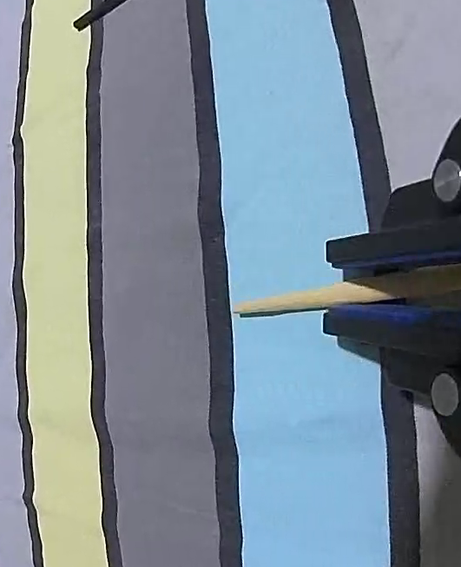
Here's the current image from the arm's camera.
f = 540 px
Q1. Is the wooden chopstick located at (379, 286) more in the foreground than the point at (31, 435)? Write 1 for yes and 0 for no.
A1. 1

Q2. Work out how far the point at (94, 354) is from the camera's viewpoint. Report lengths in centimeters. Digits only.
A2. 18.2

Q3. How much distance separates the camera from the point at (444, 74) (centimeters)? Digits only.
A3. 11.7

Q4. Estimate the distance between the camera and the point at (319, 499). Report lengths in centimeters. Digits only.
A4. 12.9

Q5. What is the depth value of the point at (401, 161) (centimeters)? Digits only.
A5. 12.3

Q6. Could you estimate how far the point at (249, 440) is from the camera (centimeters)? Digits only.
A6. 14.2

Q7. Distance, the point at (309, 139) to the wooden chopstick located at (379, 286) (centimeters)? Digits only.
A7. 4.6

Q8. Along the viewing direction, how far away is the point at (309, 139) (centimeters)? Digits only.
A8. 13.9

